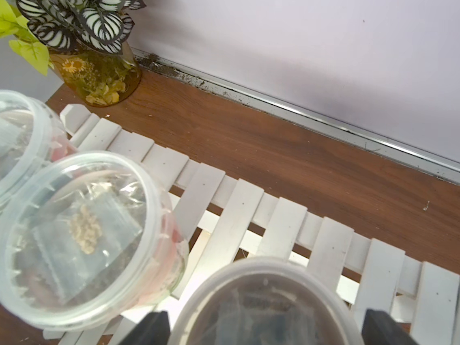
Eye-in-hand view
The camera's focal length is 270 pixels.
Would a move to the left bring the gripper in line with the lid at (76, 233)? yes
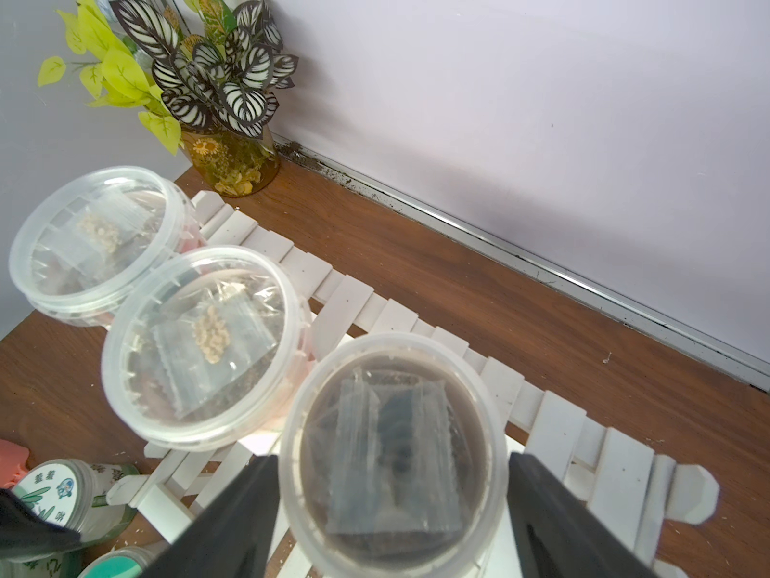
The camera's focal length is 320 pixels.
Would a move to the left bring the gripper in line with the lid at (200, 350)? yes
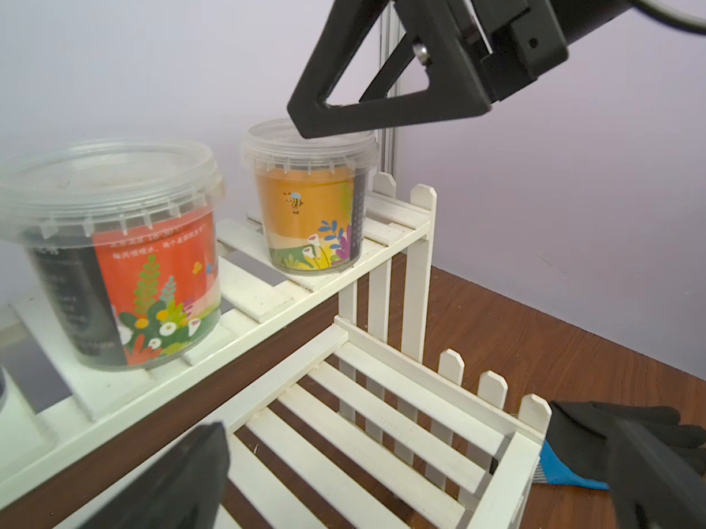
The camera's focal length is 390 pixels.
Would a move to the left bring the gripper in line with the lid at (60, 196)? yes
